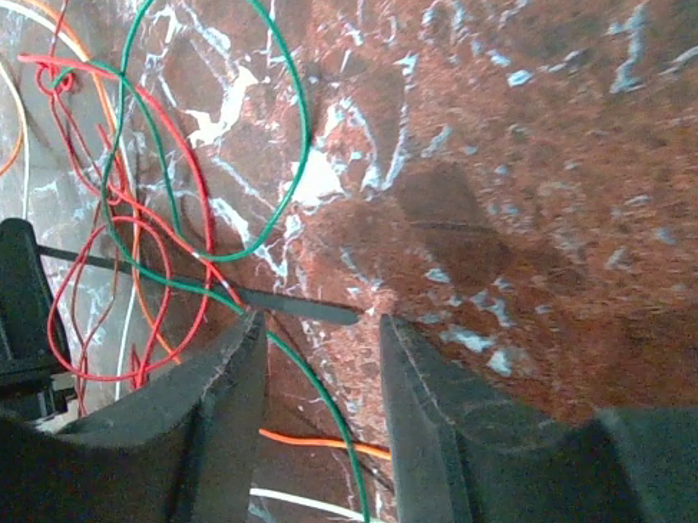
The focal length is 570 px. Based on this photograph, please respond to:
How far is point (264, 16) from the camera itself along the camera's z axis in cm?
15.1

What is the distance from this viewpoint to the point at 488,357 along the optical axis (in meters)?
0.134

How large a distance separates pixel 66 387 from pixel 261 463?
8.7 centimetres

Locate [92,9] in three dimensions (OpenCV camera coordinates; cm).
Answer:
(-10.1, -10.0, 21.5)

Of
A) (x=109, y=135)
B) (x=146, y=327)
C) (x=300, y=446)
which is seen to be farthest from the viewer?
(x=146, y=327)

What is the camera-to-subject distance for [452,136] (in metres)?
0.125

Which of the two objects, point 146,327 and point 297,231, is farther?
point 146,327

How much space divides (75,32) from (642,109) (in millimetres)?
223

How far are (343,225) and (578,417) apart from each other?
7.4 centimetres

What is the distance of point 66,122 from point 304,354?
17.1 centimetres

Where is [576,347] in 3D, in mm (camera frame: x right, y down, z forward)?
(47, 18, 119)

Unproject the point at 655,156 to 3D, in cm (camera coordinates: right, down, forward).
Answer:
(5.3, -1.8, 9.9)

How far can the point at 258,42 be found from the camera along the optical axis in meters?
0.158

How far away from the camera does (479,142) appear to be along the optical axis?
121mm

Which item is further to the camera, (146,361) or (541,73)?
(146,361)

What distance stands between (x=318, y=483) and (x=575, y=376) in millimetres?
109

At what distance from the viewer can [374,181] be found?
0.143m

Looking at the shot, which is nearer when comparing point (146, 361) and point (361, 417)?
point (361, 417)

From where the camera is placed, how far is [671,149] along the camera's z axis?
0.320 feet

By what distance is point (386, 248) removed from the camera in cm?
14.7

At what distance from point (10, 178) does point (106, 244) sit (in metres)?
0.124

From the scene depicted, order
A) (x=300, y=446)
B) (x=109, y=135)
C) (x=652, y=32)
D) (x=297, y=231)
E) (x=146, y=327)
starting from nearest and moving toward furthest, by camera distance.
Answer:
(x=652, y=32), (x=297, y=231), (x=300, y=446), (x=109, y=135), (x=146, y=327)

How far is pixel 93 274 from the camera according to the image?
0.284 metres
